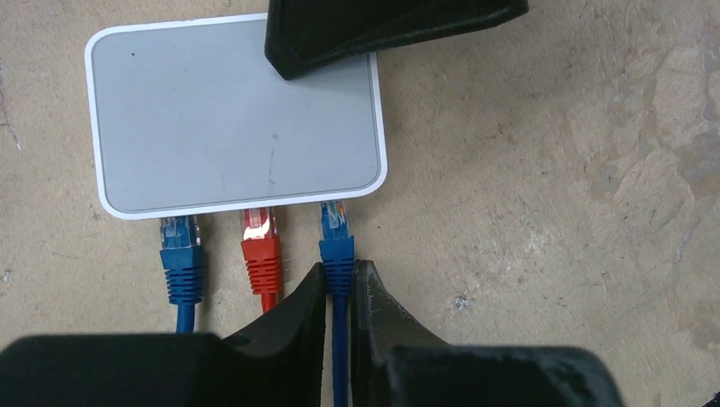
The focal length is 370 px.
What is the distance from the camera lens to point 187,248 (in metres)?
0.137

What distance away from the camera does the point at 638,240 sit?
0.512ft

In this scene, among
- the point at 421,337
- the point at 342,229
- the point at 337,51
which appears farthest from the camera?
the point at 342,229

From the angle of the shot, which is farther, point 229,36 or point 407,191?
point 407,191

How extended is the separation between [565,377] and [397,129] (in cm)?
13.0

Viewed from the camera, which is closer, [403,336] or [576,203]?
[403,336]

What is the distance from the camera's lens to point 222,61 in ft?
0.420

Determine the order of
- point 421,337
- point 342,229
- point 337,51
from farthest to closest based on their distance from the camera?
point 342,229 > point 337,51 > point 421,337

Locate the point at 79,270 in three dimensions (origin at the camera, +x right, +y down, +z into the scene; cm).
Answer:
(-11.9, 2.7, 14.9)

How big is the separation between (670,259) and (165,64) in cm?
21.8

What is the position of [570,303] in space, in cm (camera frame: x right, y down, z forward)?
(8.8, 4.1, 15.5)

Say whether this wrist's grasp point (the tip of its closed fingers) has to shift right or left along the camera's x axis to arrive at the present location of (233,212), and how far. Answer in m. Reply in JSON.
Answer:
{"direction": "left", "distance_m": 0.047}

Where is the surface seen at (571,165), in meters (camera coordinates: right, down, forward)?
(0.088, -0.018, 0.155)

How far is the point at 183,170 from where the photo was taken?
128mm

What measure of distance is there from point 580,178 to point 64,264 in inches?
8.65

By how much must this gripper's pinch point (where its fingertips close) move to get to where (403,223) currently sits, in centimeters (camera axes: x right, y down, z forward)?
(2.4, -1.7, 0.5)

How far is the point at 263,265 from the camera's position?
0.460 ft

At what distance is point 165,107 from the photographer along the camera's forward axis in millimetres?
128

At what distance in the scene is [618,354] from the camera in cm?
15.6

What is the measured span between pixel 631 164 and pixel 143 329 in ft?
0.716

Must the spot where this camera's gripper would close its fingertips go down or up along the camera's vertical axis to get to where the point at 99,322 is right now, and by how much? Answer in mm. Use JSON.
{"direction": "down", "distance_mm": 24}

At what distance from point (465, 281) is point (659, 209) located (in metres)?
0.090

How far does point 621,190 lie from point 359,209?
0.372ft

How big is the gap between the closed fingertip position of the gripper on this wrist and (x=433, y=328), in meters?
0.046

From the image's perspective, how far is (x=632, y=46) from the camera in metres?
0.156

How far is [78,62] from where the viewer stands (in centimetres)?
15.0
